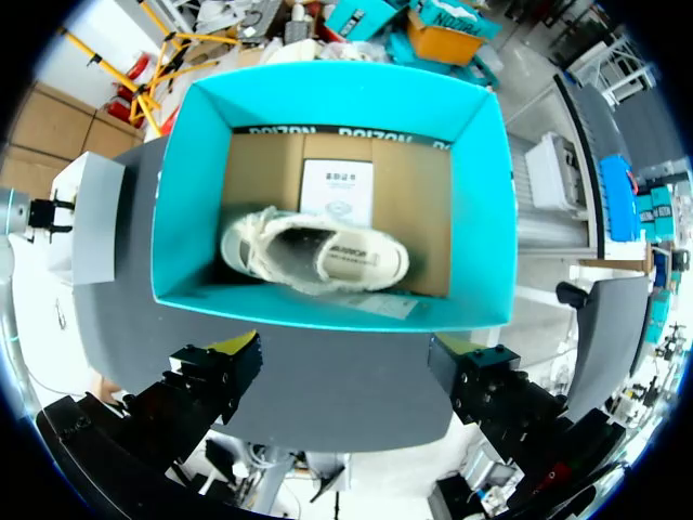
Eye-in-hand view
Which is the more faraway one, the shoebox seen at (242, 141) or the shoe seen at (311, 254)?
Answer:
The shoebox is farther.
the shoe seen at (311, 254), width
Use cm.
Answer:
Somewhere near 8.7 cm.
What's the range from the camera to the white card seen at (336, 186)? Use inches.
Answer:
Looks like 13.6 in.
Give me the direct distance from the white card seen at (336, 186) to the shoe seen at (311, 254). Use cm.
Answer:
~12.3 cm
